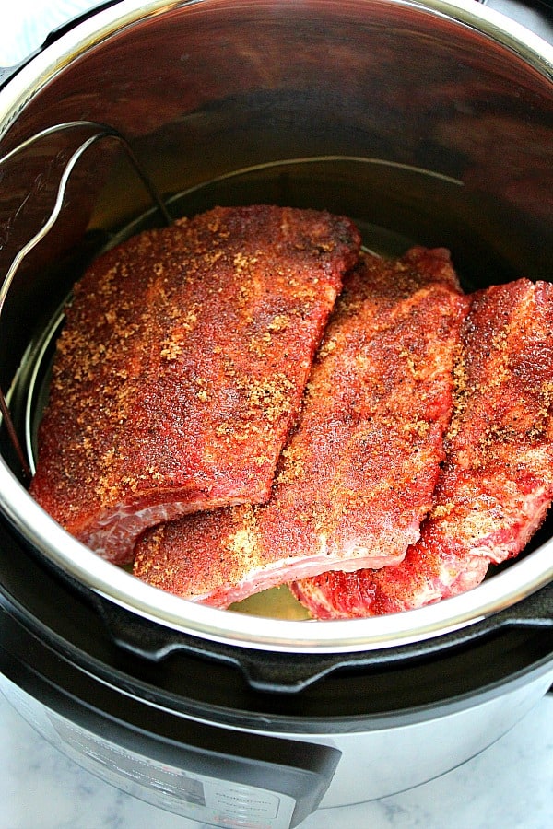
Judging by the image, how wide do you think the raw meat at (x=185, y=368) is? I need it in m. Tell me briefly. I'd say 0.10 m.
Along the viewing direction, how far away is the raw meat at (x=185, y=368)? I need it in m. Tell me briefly. The depth is 0.47 m.
